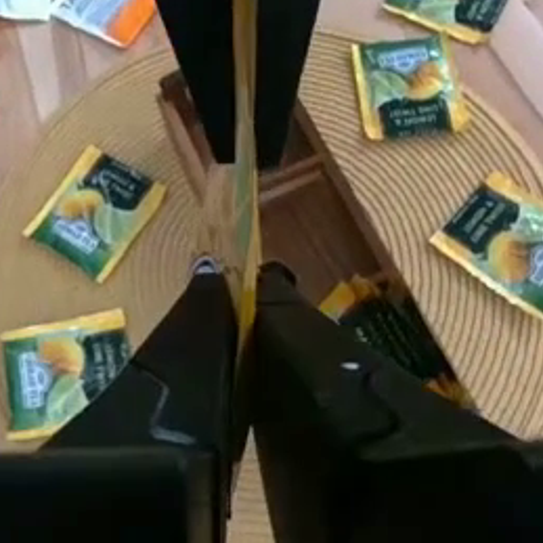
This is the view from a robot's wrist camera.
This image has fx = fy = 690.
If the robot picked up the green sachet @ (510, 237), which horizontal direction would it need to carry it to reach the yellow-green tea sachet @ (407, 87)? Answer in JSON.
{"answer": "left"}
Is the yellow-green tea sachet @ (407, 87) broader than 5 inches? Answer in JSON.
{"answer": false}
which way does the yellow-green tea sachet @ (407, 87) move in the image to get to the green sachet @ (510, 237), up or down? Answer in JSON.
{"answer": "down"}
